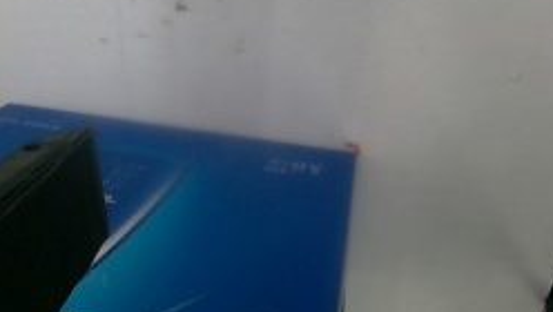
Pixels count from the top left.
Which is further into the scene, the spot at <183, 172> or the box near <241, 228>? the spot at <183, 172>
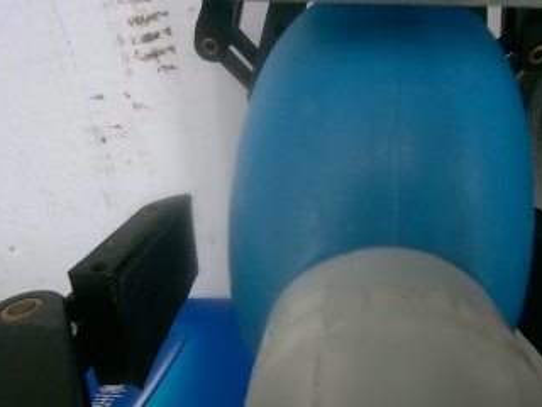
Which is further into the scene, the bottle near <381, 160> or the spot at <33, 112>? the spot at <33, 112>
